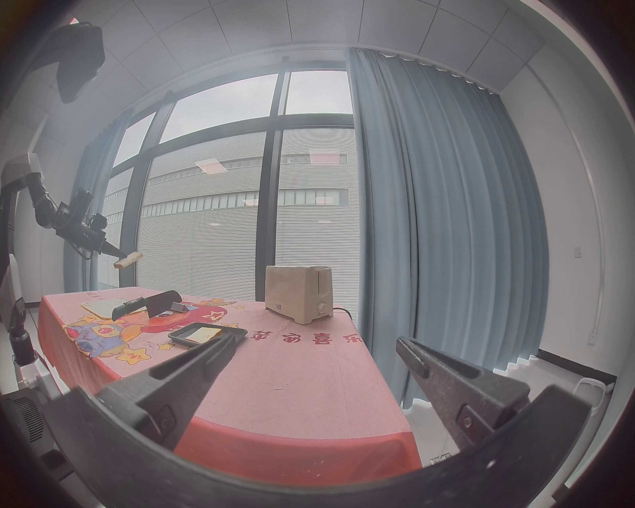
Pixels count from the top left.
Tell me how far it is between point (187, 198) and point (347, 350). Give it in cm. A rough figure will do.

approximately 144 cm

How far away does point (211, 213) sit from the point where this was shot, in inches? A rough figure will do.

approximately 43 in

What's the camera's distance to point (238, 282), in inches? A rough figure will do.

approximately 42 in

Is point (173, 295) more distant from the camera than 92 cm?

no

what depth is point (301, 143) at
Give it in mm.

approximately 1061 mm

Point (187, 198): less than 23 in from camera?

no

